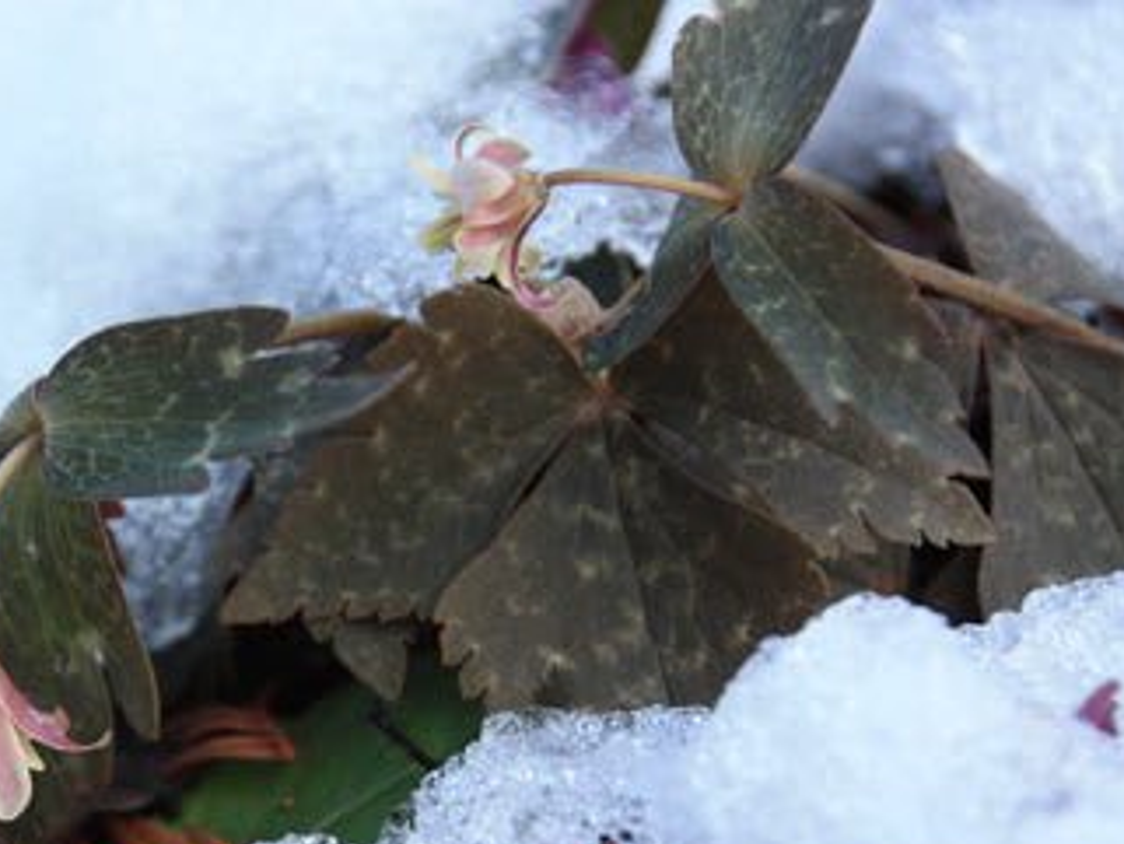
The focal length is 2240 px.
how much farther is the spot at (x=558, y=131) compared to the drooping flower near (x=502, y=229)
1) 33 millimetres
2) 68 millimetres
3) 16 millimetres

2) 68 millimetres

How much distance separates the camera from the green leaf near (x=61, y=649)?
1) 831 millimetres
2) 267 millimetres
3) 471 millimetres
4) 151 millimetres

2) 267 millimetres

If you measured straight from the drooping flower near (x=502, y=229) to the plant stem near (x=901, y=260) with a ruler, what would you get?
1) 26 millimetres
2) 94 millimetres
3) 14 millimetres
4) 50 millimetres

4) 50 millimetres

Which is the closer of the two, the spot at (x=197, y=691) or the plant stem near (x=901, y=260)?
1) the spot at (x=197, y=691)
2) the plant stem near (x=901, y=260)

2) the plant stem near (x=901, y=260)

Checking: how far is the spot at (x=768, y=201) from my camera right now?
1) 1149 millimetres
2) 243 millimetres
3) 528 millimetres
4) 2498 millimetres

2) 243 millimetres

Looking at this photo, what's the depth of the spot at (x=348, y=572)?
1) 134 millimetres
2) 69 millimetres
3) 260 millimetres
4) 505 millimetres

3) 260 millimetres

